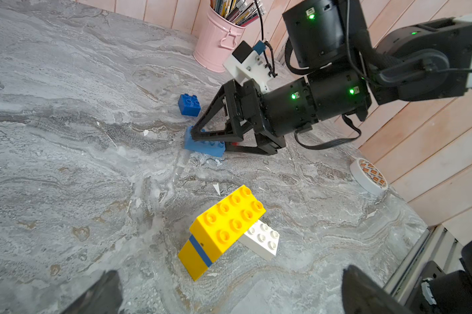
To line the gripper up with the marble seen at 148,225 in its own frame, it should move 9.2 cm left and 9.2 cm down.
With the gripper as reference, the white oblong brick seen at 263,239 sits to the right.
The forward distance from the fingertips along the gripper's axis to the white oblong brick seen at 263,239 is 13.6 cm.
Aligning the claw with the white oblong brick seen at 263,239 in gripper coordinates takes 3.8 cm right and 12.8 cm down.
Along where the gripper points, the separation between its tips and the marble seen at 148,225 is 12.2 cm.
